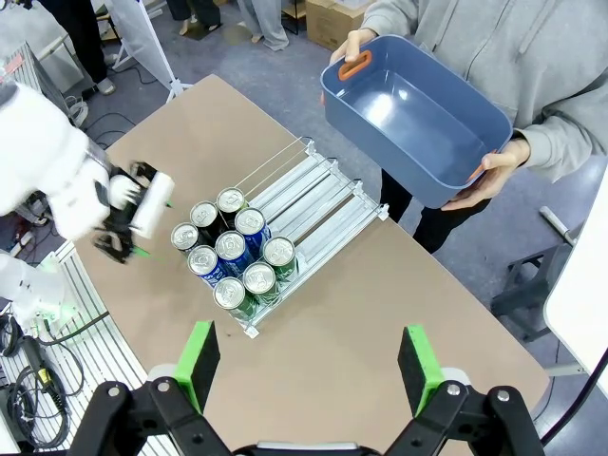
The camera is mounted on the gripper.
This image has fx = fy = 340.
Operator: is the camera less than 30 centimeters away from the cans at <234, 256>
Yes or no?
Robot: No
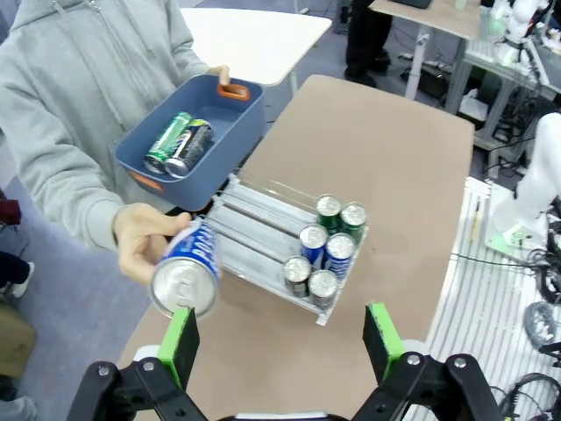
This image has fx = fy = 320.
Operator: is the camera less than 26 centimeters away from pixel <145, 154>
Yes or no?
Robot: No
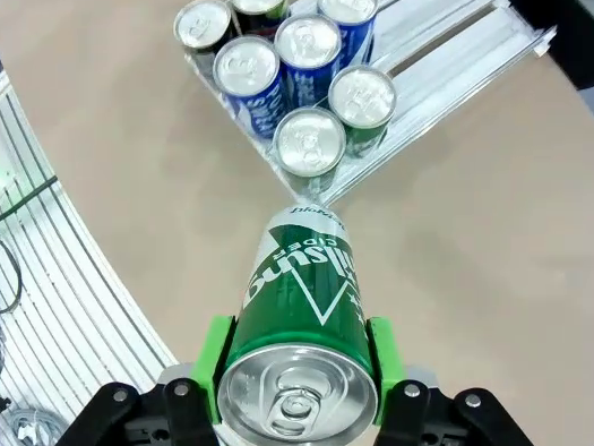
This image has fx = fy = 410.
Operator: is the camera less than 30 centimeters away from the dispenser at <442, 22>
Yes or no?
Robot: No
